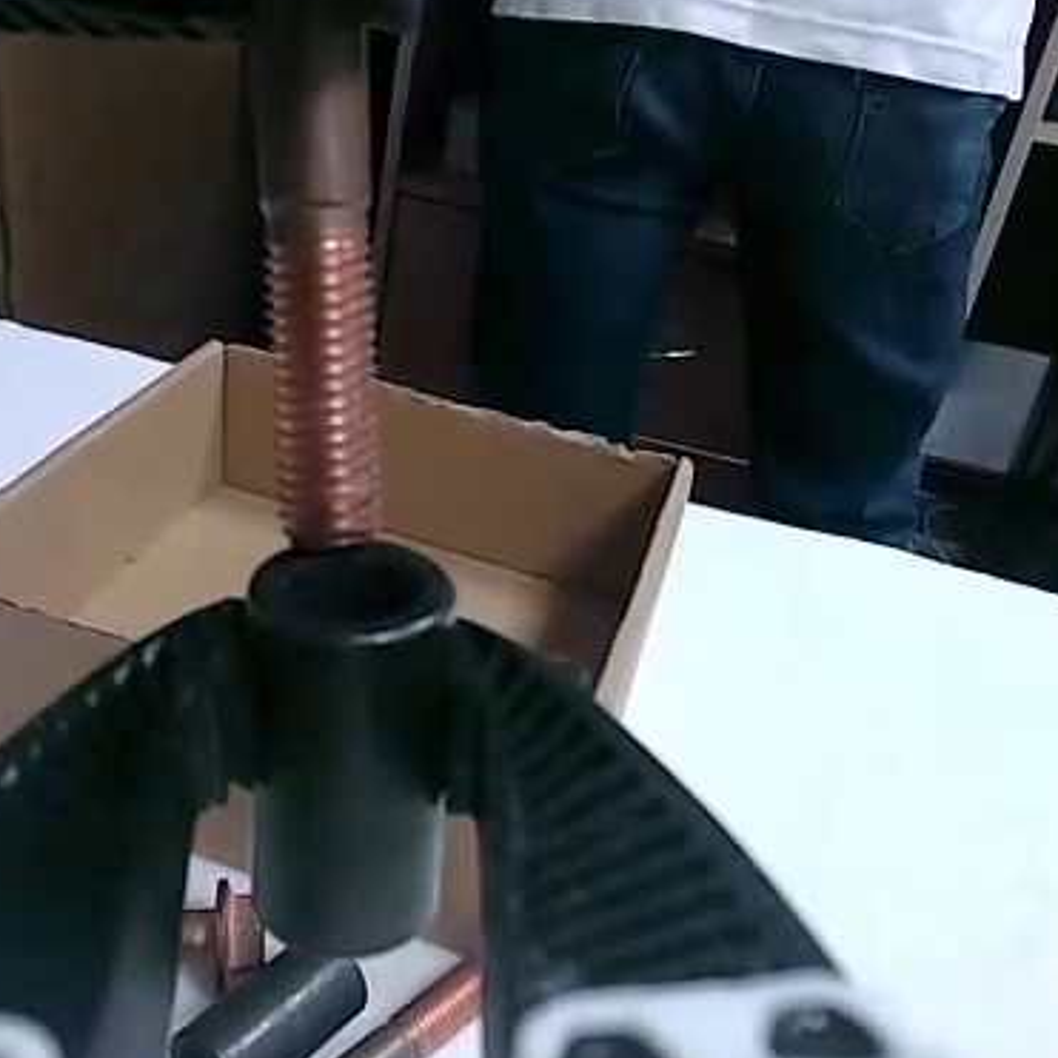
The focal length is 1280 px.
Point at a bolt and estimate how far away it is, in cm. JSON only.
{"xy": [223, 933], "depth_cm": 26.8}
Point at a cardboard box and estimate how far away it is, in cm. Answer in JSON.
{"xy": [141, 526], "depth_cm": 39.0}
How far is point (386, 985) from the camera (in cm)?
27.2
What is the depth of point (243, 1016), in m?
0.24
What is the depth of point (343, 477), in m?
0.13
